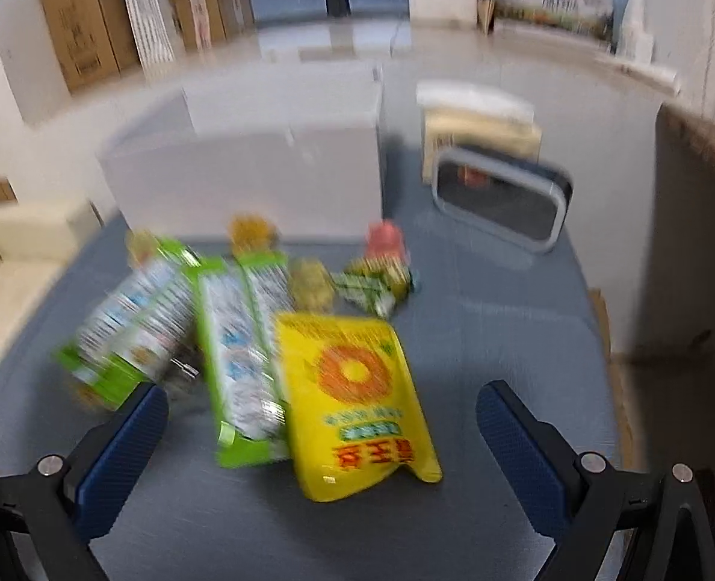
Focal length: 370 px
From this vantage point, how far off is the yellow packet @ (356, 397)?
Answer:
207 mm
Tell me whether the point at (411, 53) is closer to the camera than the point at (408, 255). Reply YES or NO.
Answer:
NO
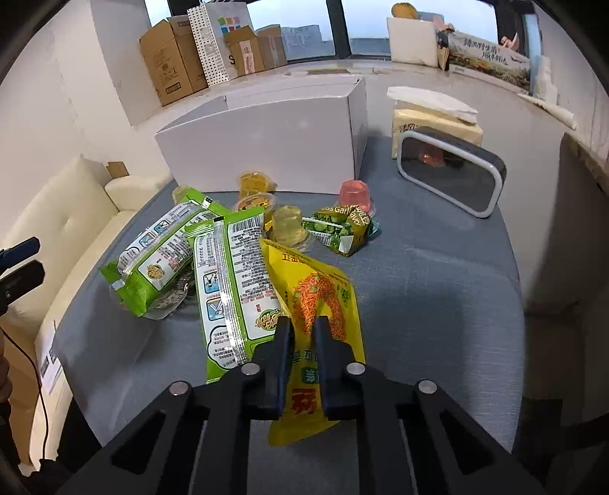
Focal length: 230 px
From this vantage point, how far off is the clock @ (453, 177)?
Answer:
207 mm
Tell me whether the point at (411, 326) is closer to the camera than the yellow snack bag @ (316, 297). Reply YES or NO.
Answer:
NO
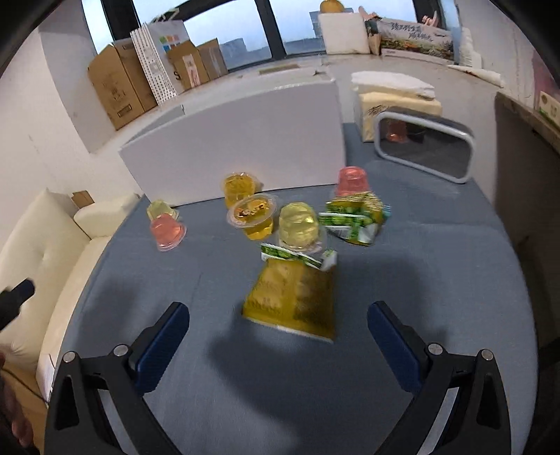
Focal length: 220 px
From this vantage point, how far off is the tissue box @ (391, 102)?
Answer:
219 mm
Tell me whether the point at (394, 295) is closer to the camera than the green-yellow packet @ (355, 217). Reply YES or NO.
Answer:
YES
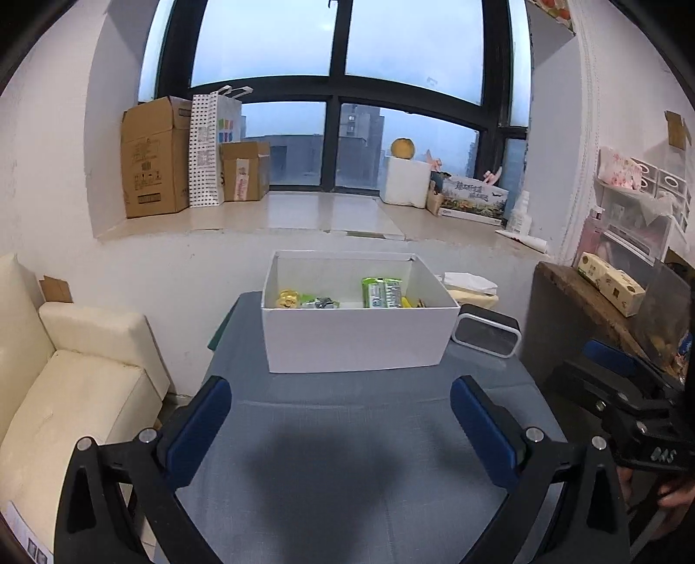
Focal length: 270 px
From this vantage point, how far off is the table @ (347, 477)?
Answer:
258 mm
Tell me whether the point at (231, 216) is closer to the camera than the point at (248, 407). Reply YES or NO.
Answer:
NO
